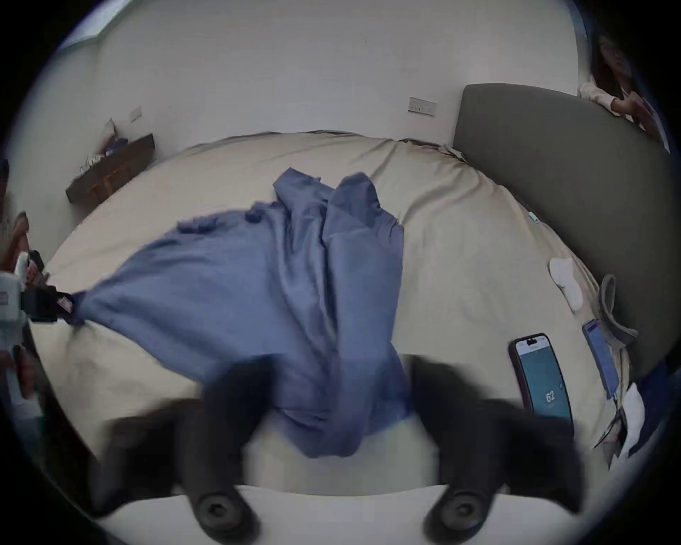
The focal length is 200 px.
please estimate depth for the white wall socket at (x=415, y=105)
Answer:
0.899 metres
